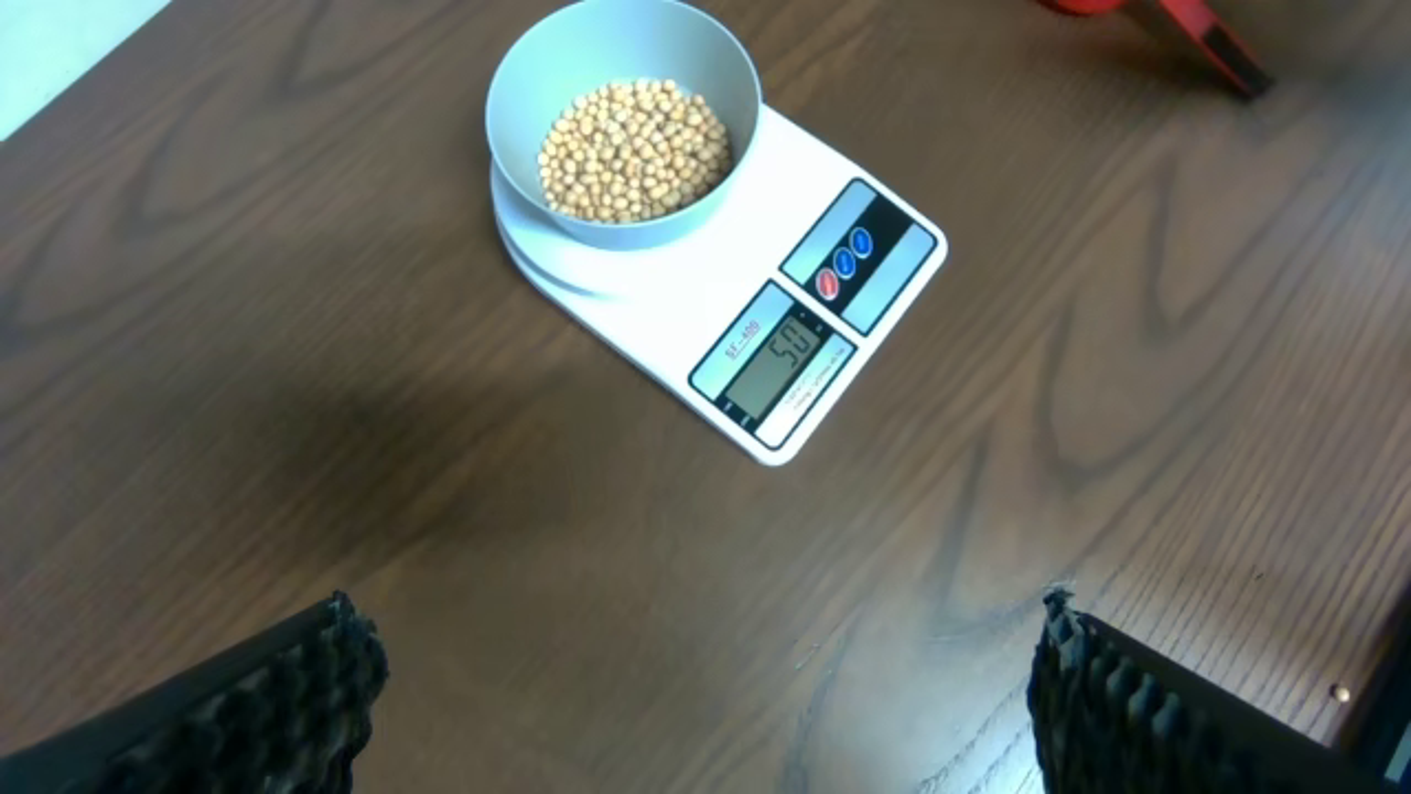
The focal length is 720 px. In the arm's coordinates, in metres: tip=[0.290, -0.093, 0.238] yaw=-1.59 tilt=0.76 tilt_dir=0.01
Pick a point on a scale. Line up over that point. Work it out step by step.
Scale: pixel (752, 309)
Going straight down, the gripper lands at: (722, 633)
Gap right in the image ≈ 0.014 m
Gap up in the image ≈ 0.149 m
Image right, in the arm's axes = (cos(yaw), sin(yaw)) = (cos(-1.59), sin(-1.59)) = (-0.019, -1.000)
Image up, in the arm's axes = (-sin(yaw), cos(yaw)) = (1.000, -0.019)
Move = gap right × image right + gap up × image up = 0.014 × (-0.019, -1.000) + 0.149 × (1.000, -0.019) = (0.149, -0.017) m
New position = tip + move = (0.290, -0.093) + (0.149, -0.017) = (0.439, -0.110) m
Length of the move = √(0.149² + (-0.017)²) = 0.150 m
Lined up already (within 0.02 m)? 0.150 ≥ 0.02, so no
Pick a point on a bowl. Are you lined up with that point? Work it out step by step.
Bowl: pixel (600, 43)
Going straight down, the gripper lands at: (722, 633)
Gap right in the image ≈ -0.059 m
Gap up in the image ≈ 0.266 m
Image right, in the arm's axes = (cos(yaw), sin(yaw)) = (cos(-1.59), sin(-1.59)) = (-0.019, -1.000)
Image up, in the arm's axes = (-sin(yaw), cos(yaw)) = (1.000, -0.019)
Move = gap right × image right + gap up × image up = -0.059 × (-0.019, -1.000) + 0.266 × (1.000, -0.019) = (0.267, 0.054) m
New position = tip + move = (0.290, -0.093) + (0.267, 0.054) = (0.557, -0.039) m
Length of the move = √(0.267² + 0.054²) = 0.272 m
Lined up (within 0.02 m)? 0.272 ≥ 0.02, so no
